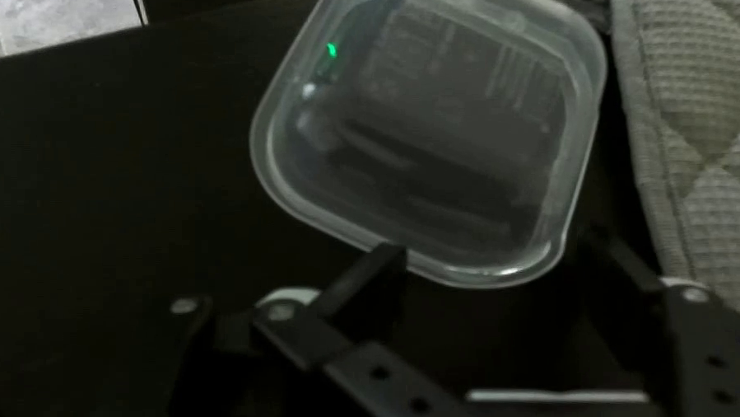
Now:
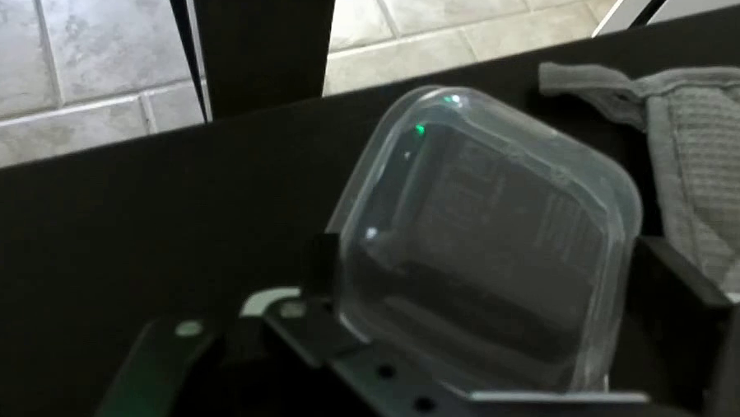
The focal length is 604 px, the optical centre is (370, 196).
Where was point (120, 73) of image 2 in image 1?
[65, 23]
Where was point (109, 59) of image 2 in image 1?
[52, 8]
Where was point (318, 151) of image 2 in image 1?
[245, 62]
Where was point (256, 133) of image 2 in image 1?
[173, 43]
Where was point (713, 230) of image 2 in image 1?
[681, 135]
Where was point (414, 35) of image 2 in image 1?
out of view
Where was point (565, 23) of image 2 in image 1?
out of view
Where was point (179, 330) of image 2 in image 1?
on the gripper
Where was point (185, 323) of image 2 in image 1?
on the gripper
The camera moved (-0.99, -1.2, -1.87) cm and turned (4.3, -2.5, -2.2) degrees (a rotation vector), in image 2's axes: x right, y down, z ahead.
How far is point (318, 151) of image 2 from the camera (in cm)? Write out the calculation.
In image 1: (245, 62)
Lens distortion: small
Without the rotation = (245, 62) rotated by (-4.3, 2.5, 2.2) degrees = (278, 106)
Shift in y = 106 − 151 = -45 px
Pixels from centre = 106 − 196 = -90 px
Depth = (focal length × move down − pixels from centre × move ahead) ÷ shift = (604 × (-1.2) − (-90) × (-1.87)) ÷ (-45) = (-724.8 − 168.3) ÷ (-45) = -893.1 ÷ (-45) = 19.8 cm
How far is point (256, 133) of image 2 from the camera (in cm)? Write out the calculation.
In image 1: (173, 43)
Lens distortion: small
Without the rotation = (173, 43) rotated by (-4.3, 2.5, 2.2) degrees = (210, 85)
Shift in y = 85 − 133 = -48 px
Pixels from centre = 85 − 196 = -111 px
Depth = (focal length × move down − pixels from centre × move ahead) ÷ shift = (604 × (-1.2) − (-111) × (-1.87)) ÷ (-48) = (-724.8 − 207.57) ÷ (-48) = -932.37 ÷ (-48) = 19.4 cm
